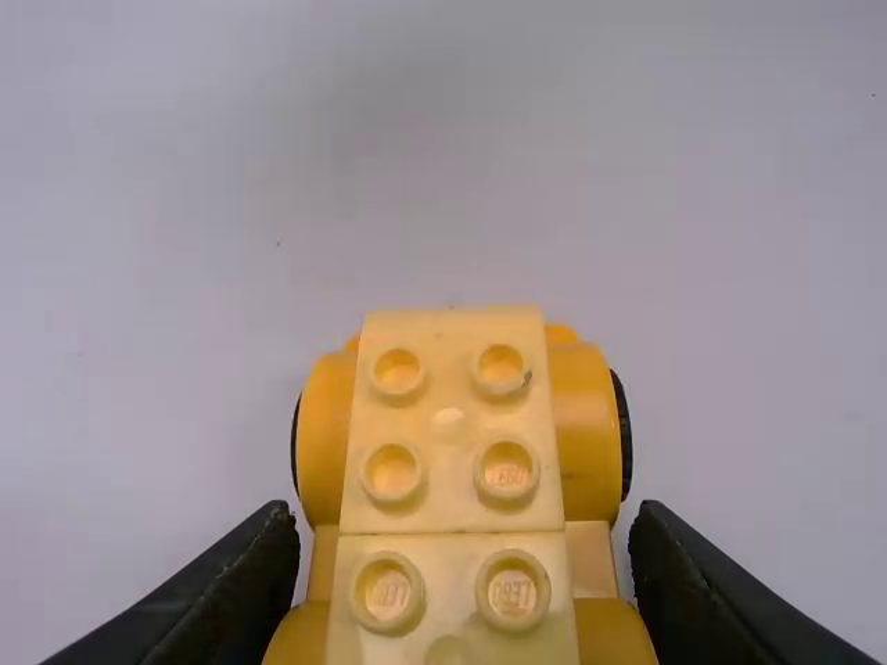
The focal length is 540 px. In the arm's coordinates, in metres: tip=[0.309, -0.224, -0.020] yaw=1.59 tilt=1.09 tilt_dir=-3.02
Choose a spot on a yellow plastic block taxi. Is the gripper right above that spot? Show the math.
Yellow plastic block taxi: pixel (451, 464)
Where the gripper would land: (458, 534)
Error right in the picture ≈ 0.004 m
Error up in the picture ≈ 0.002 m
Picture right, in the arm's axes = (cos(yaw), sin(yaw)) = (cos(1.59), sin(1.59)) = (-0.019, 1.000)
Picture up, in the arm's axes = (-sin(yaw), cos(yaw)) = (-1.000, -0.019)
Move = error right × picture right + error up × picture up = 0.004 × (-0.019, 1.000) + 0.002 × (-1.000, -0.019) = (-0.002, 0.004) m
New position = tip + move = (0.309, -0.224) + (-0.002, 0.004) = (0.307, -0.220) m
Length of the move = √((-0.002)² + 0.004²) = 0.004 m
Lined up (within 0.02 m)? 0.004 < 0.02, so yes
